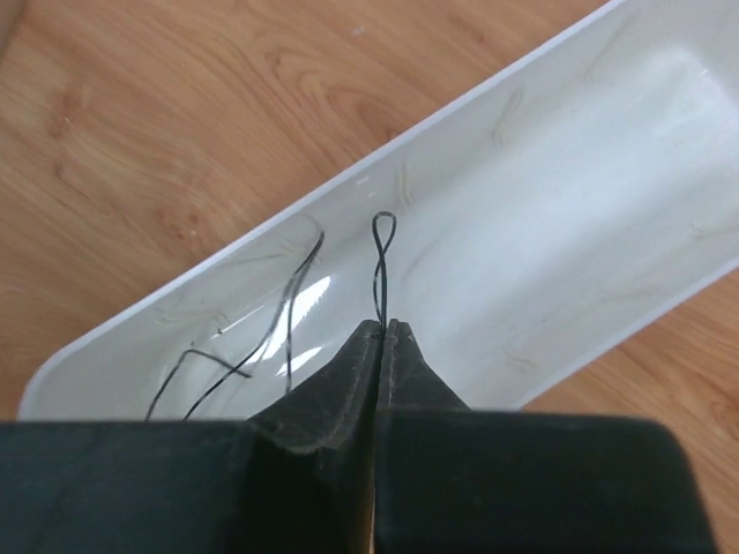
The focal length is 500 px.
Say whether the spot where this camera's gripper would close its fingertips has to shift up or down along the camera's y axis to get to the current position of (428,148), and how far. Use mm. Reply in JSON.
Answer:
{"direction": "up", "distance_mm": 66}

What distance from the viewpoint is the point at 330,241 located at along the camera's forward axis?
0.228m

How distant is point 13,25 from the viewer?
0.892 ft

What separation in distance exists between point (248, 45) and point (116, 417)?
0.191 m

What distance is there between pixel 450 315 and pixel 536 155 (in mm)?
90

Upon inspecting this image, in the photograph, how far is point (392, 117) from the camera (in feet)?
0.827

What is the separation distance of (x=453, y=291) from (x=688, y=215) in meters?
0.122

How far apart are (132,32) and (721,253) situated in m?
0.298

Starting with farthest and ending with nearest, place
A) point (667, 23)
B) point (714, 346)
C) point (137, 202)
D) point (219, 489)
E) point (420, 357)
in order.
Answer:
1. point (137, 202)
2. point (714, 346)
3. point (667, 23)
4. point (420, 357)
5. point (219, 489)

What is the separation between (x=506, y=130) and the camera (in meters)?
0.228

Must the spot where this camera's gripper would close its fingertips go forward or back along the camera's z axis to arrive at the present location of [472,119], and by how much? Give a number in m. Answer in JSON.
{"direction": "forward", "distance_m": 0.038}

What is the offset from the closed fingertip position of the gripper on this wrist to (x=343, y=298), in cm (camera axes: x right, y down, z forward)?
(-1.5, -0.7, 9.7)

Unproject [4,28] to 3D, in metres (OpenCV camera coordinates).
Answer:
(-0.191, -0.131, 0.269)

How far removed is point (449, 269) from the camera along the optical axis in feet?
0.796

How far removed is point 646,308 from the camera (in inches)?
6.58

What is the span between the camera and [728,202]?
228 millimetres

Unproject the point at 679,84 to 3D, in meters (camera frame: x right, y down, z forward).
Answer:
(0.155, -0.096, 0.236)

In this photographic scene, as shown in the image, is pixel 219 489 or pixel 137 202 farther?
pixel 137 202

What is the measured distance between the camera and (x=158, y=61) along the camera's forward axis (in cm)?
26.5

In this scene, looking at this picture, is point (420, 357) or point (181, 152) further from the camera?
point (181, 152)

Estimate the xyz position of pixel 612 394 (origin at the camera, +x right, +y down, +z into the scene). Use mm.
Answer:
(119, 57, 234)

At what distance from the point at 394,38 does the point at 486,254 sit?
12.2cm

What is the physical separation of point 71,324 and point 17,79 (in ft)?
0.441

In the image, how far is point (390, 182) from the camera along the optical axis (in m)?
0.200

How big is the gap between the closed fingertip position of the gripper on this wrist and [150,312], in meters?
0.086

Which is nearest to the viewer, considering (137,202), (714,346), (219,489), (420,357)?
(219,489)
